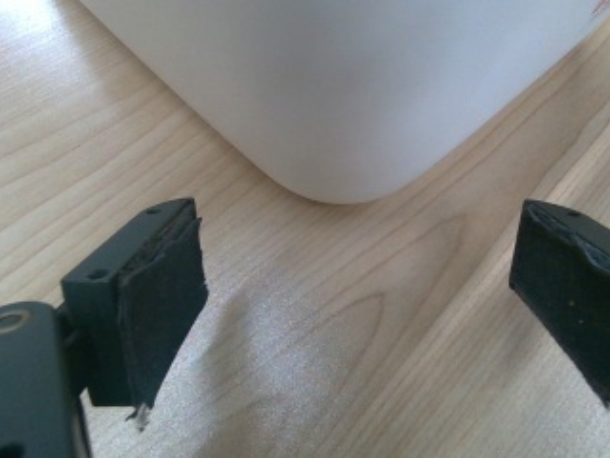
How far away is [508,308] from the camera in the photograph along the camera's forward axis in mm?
119

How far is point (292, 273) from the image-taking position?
0.416ft

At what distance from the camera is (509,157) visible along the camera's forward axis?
0.472 ft

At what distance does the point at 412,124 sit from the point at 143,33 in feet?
0.308

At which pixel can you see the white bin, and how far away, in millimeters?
(347, 86), 87 millimeters

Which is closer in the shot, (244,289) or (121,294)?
(121,294)

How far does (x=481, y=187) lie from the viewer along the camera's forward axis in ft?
0.455

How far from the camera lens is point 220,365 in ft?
0.379

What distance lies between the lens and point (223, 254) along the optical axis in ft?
0.429

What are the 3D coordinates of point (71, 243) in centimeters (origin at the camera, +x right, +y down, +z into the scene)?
(-7.3, 0.5, 13.4)

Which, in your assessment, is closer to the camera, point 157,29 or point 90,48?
point 157,29

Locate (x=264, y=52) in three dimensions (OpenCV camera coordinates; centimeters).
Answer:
(-0.9, -3.8, 8.9)

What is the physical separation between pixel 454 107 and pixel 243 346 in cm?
8.7

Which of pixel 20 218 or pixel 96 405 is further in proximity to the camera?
pixel 20 218

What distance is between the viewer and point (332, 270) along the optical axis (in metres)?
0.127

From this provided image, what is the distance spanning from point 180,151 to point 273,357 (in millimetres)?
80

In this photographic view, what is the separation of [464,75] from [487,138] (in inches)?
2.22

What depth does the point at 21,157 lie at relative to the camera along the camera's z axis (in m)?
0.151
